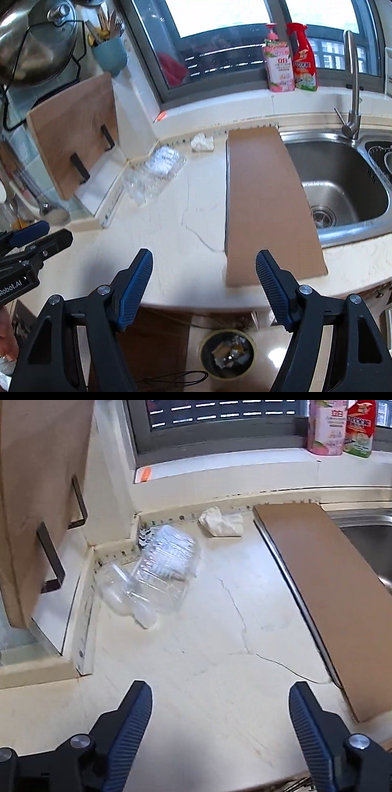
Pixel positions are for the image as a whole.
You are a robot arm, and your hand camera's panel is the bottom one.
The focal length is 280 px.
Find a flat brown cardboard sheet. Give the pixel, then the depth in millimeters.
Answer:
(344, 606), 402 millimeters

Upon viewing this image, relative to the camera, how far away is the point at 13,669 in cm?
35.7

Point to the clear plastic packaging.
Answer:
[160,569]

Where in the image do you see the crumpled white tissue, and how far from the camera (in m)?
(222,523), 0.559 m

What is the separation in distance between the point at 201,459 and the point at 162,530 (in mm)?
255

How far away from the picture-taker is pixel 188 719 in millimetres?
322

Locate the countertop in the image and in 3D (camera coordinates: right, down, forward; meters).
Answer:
(211,643), at (0.021, 0.067, 0.399)

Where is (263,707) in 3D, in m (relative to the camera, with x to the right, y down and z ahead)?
(0.081, 0.135, 0.319)

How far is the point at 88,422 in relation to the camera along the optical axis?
14.26 inches

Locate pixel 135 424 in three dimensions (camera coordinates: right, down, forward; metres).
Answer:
(-0.161, -0.435, 0.613)

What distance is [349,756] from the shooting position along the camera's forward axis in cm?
6.4

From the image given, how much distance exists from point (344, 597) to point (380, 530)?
345 millimetres

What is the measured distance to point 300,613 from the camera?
41.2 centimetres

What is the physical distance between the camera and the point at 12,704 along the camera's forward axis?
1.183ft

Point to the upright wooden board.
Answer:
(31, 496)

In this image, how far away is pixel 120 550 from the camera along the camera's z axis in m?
0.541

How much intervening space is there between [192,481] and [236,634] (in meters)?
0.368

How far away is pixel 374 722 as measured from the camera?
0.273 m

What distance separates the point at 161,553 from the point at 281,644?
246mm

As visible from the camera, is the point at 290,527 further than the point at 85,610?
Yes

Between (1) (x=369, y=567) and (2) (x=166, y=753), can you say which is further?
(1) (x=369, y=567)

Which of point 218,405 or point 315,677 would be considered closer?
point 315,677
